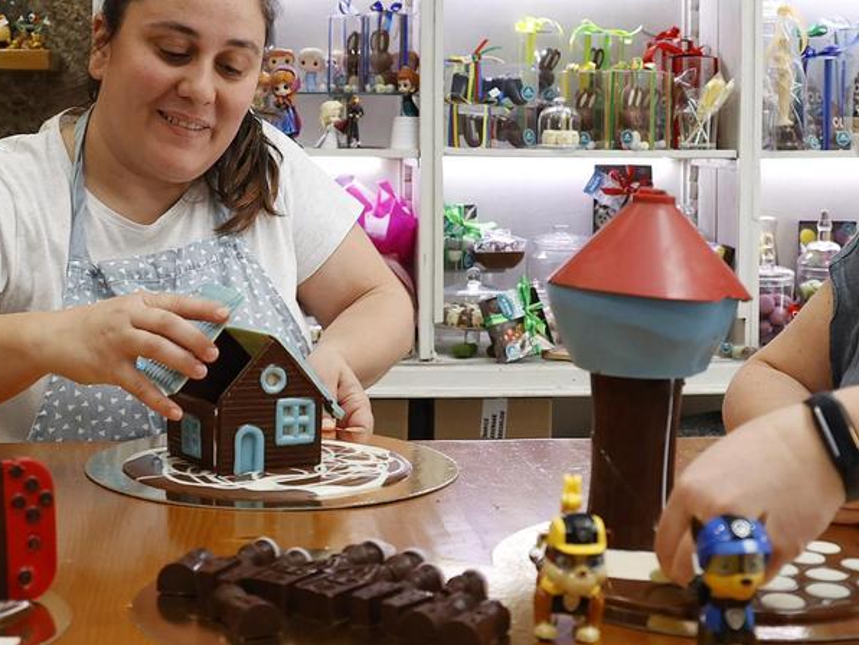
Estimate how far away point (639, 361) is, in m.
1.262
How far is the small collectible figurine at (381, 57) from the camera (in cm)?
335.4
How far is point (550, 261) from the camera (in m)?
3.541
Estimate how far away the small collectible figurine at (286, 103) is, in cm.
327.5
